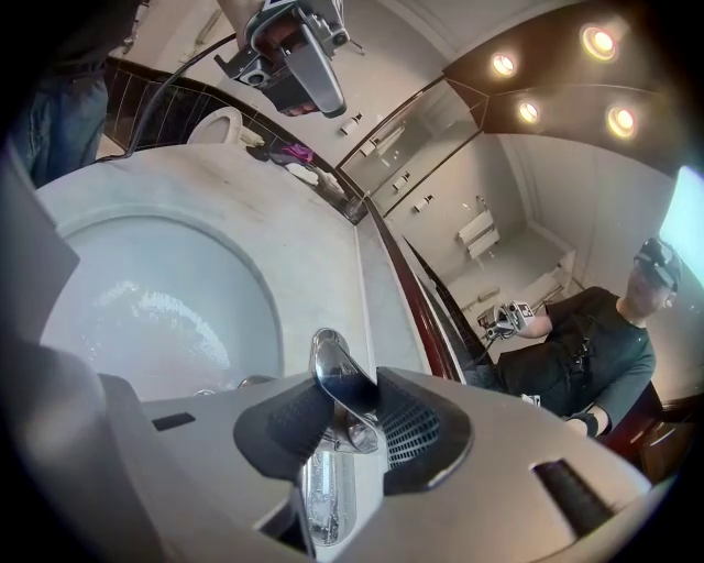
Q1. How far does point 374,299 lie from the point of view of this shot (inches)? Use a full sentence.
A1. In this image, the depth of point 374,299 is roughly 14.6 inches.

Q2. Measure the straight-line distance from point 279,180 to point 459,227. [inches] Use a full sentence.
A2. Measured point to point, point 279,180 and point 459,227 are 56.9 inches apart.

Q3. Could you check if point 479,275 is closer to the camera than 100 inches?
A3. Yes.

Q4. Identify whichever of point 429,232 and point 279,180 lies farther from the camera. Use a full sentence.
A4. As for point 429,232 and point 279,180, the farther away is point 429,232.

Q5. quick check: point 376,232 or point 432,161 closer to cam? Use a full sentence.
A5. Out of point 376,232 and point 432,161, closest to the camera is point 376,232.

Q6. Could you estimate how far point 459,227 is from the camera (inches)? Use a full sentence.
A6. Point 459,227 appears at a camera distance of 51.0 inches.

